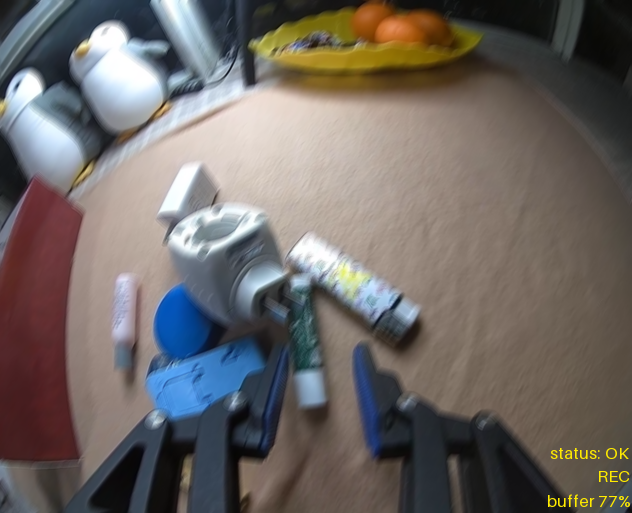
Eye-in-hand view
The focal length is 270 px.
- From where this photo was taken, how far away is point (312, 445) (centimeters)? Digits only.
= 11.9
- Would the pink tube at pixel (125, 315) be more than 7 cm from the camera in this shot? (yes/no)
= yes
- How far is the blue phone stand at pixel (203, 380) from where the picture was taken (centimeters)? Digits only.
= 12.9
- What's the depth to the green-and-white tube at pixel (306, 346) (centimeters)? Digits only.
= 13.1
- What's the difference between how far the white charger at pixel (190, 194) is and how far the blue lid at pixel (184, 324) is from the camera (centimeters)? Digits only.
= 2.4
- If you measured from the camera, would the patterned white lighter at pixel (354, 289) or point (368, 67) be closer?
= patterned white lighter at pixel (354, 289)
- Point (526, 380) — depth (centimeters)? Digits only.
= 11.0
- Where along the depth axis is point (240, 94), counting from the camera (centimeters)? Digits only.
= 28.8
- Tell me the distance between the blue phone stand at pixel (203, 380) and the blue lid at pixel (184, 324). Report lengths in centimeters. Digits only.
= 3.9
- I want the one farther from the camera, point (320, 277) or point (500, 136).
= point (500, 136)
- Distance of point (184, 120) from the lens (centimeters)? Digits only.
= 29.3
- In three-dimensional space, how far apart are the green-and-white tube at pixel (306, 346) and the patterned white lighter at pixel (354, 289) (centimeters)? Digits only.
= 4.0
